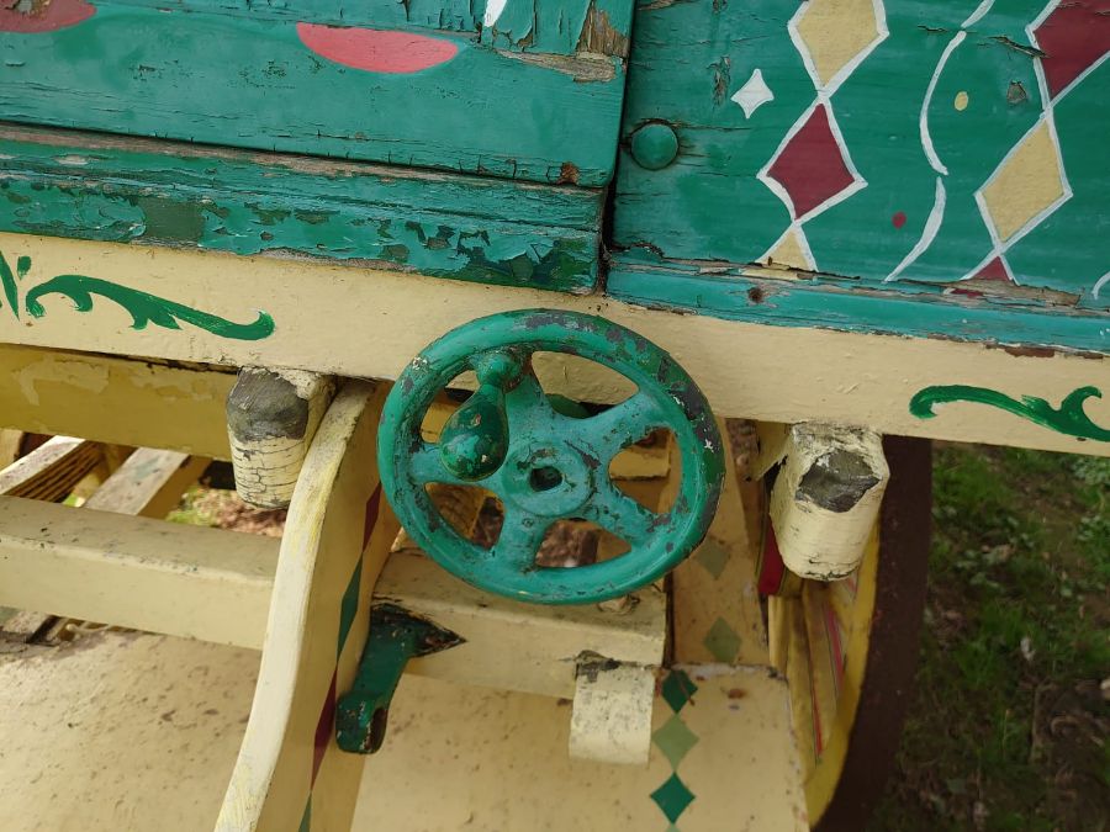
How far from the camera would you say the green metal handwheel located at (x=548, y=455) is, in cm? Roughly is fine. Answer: Roughly 78 centimeters.
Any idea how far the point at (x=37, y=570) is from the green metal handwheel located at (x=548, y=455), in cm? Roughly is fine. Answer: About 40 centimeters apart.
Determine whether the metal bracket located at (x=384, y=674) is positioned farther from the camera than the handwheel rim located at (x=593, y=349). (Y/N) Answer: Y
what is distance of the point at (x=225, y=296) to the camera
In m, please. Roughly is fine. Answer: Looks like 0.84 meters.
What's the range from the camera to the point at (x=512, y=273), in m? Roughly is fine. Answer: That's 0.79 meters.
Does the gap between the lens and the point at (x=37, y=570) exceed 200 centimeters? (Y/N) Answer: N
